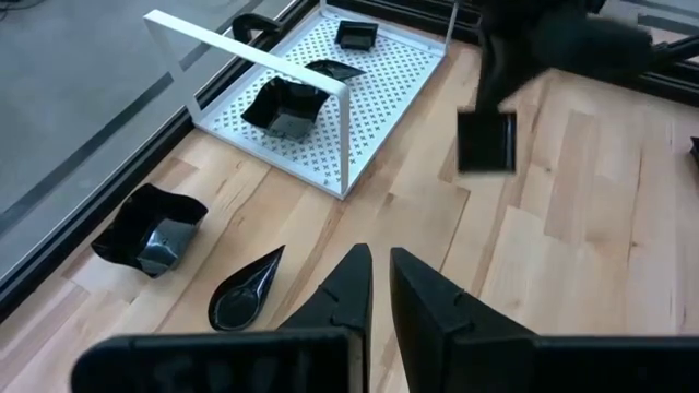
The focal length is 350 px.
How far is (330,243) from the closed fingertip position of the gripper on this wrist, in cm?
27.5

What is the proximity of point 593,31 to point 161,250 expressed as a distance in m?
0.408

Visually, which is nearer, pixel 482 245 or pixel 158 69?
pixel 482 245

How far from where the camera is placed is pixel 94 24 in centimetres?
207.4

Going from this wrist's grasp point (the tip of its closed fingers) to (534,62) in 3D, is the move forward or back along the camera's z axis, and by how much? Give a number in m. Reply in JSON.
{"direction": "forward", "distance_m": 0.170}

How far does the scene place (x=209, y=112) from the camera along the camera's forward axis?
475 mm

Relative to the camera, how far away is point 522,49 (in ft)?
0.883

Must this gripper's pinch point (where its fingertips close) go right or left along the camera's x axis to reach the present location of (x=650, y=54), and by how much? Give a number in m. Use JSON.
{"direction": "right", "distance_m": 0.172}

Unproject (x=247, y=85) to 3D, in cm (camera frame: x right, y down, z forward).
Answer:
(-15.2, -16.5, 51.0)

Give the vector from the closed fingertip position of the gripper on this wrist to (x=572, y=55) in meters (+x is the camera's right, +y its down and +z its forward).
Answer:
(0.121, -0.105, 0.099)

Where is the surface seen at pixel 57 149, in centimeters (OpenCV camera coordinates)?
(-132.3, -22.8, 156.7)

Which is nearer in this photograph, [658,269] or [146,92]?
[658,269]

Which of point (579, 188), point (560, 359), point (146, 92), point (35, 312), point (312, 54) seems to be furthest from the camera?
point (146, 92)

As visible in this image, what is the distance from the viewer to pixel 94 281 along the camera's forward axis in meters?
0.357

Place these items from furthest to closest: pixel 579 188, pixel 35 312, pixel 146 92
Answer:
pixel 146 92
pixel 579 188
pixel 35 312

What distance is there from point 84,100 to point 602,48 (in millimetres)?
2158

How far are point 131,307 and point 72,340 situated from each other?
55 mm

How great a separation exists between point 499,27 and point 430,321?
11.37 inches

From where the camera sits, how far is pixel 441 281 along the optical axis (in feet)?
0.265

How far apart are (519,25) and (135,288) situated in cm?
42.2

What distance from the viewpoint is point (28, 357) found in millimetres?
319

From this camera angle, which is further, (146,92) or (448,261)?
(146,92)

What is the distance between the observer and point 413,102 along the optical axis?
49.5cm

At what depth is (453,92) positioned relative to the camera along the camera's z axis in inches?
19.96

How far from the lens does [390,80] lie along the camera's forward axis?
0.515 metres

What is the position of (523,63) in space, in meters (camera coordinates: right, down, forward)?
(0.137, -0.109, 0.281)

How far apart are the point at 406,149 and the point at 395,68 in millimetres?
154
